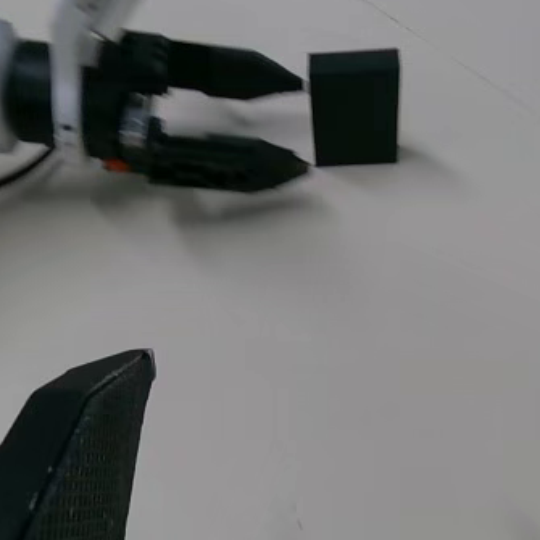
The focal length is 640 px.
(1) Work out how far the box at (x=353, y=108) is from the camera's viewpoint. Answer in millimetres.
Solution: 312 millimetres
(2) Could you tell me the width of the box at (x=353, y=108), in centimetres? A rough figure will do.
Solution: 4 centimetres
